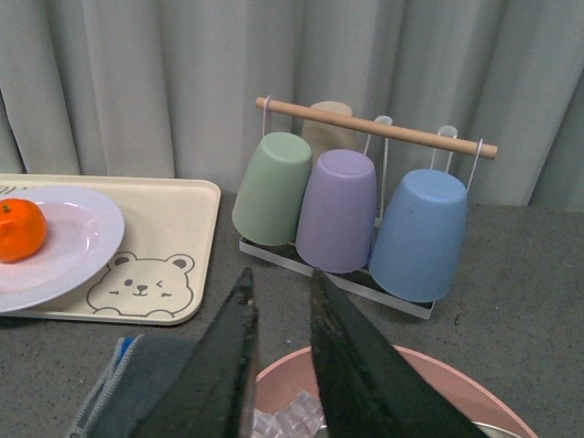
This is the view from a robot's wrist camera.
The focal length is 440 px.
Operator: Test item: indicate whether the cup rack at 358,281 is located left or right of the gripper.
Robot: right
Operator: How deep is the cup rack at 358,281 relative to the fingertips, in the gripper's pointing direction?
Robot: 28.5 centimeters
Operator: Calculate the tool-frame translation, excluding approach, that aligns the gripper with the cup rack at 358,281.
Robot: 12.6 centimeters right, 26.8 centimeters down
